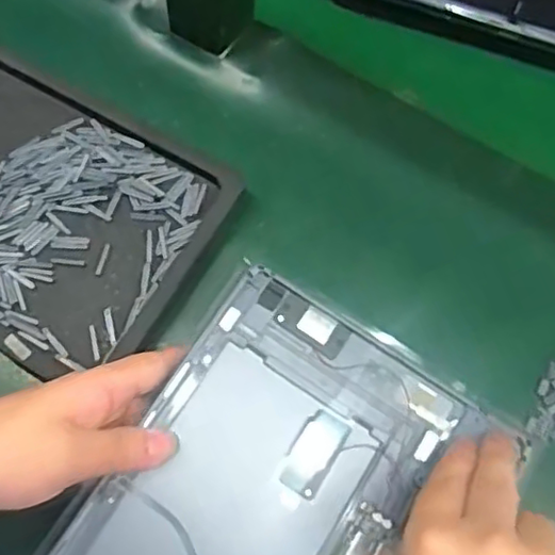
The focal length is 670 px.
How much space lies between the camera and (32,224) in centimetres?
38.1

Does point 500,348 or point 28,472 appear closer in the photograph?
point 28,472

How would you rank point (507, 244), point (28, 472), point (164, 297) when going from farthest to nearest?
point (507, 244) → point (164, 297) → point (28, 472)

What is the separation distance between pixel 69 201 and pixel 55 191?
0.43 inches

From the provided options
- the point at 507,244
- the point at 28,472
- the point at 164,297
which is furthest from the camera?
the point at 507,244

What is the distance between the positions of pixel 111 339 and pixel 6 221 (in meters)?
0.096

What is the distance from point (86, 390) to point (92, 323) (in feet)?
0.250

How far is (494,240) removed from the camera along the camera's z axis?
41.1 centimetres

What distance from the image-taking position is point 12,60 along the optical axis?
1.358ft

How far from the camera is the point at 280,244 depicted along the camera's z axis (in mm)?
407

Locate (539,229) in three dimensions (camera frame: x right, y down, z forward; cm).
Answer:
(15.5, -2.9, 41.4)

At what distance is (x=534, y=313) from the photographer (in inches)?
15.56

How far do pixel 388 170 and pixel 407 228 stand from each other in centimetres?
3.9

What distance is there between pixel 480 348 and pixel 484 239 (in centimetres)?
6.8

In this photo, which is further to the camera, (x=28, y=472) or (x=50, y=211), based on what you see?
(x=50, y=211)

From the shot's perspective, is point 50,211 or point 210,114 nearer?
point 50,211

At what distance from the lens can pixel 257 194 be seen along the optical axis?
415mm

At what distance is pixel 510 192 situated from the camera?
421 mm

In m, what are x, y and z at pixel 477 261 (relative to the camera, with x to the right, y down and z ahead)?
(0.117, -0.010, 0.407)

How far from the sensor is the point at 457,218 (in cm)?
41.4

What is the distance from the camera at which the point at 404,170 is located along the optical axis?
420mm

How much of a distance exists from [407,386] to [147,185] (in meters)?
0.185

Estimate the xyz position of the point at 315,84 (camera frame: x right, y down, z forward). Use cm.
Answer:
(2.4, -12.6, 43.6)
